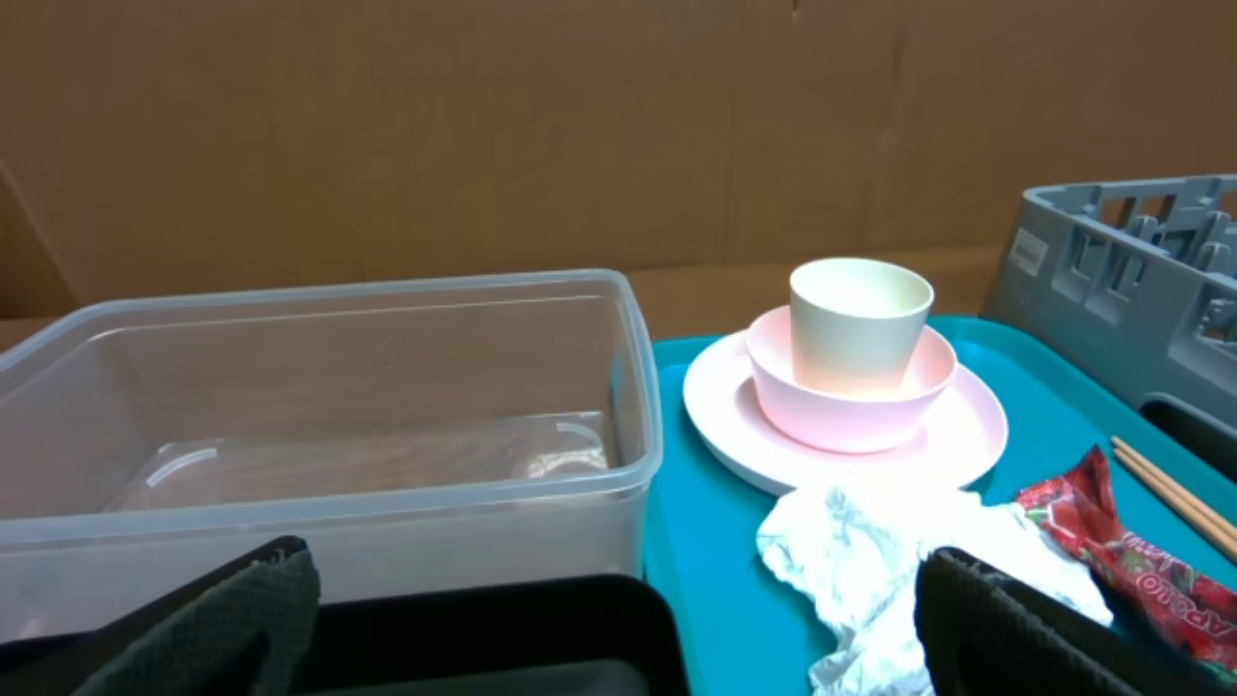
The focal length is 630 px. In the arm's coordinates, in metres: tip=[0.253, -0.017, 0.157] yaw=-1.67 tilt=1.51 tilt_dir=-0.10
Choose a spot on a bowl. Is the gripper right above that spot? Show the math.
Bowl: pixel (847, 403)
Spot straight below the gripper: below the picture
Error right in the picture ≈ 0.118 m
Error up in the picture ≈ 0.208 m
Picture right, in the arm's axes = (cos(yaw), sin(yaw)) = (cos(-1.67), sin(-1.67)) = (-0.099, -0.995)
Picture up, in the arm's axes = (-sin(yaw), cos(yaw)) = (0.995, -0.099)
Move = error right × picture right + error up × picture up = 0.118 × (-0.099, -0.995) + 0.208 × (0.995, -0.099) = (0.195, -0.138) m
Target = tip + move = (0.253, -0.017) + (0.195, -0.138) = (0.448, -0.155) m
Distance to move = √(0.195² + (-0.138)²) = 0.239 m
Lined up (within 0.02 m)? 0.239 ≥ 0.02, so no
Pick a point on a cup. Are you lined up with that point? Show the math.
Cup: pixel (863, 319)
Spot straight below the gripper: below the picture
Error right in the picture ≈ 0.124 m
Error up in the picture ≈ 0.222 m
Picture right, in the arm's axes = (cos(yaw), sin(yaw)) = (cos(-1.67), sin(-1.67)) = (-0.099, -0.995)
Picture up, in the arm's axes = (-sin(yaw), cos(yaw)) = (0.995, -0.099)
Move = error right × picture right + error up × picture up = 0.124 × (-0.099, -0.995) + 0.222 × (0.995, -0.099) = (0.209, -0.145) m
Target = tip + move = (0.253, -0.017) + (0.209, -0.145) = (0.462, -0.162) m
Distance to move = √(0.209² + (-0.145)²) = 0.254 m
Lined up (within 0.02 m)? 0.254 ≥ 0.02, so no
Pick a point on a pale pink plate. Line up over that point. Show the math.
Pale pink plate: pixel (714, 416)
Spot straight below the gripper: below the picture
Error right in the picture ≈ 0.054 m
Error up in the picture ≈ 0.239 m
Picture right, in the arm's axes = (cos(yaw), sin(yaw)) = (cos(-1.67), sin(-1.67)) = (-0.099, -0.995)
Picture up, in the arm's axes = (-sin(yaw), cos(yaw)) = (0.995, -0.099)
Move = error right × picture right + error up × picture up = 0.054 × (-0.099, -0.995) + 0.239 × (0.995, -0.099) = (0.232, -0.077) m
Target = tip + move = (0.253, -0.017) + (0.232, -0.077) = (0.485, -0.094) m
Distance to move = √(0.232² + (-0.077)²) = 0.244 m
Lined up already (within 0.02 m)? 0.244 ≥ 0.02, so no
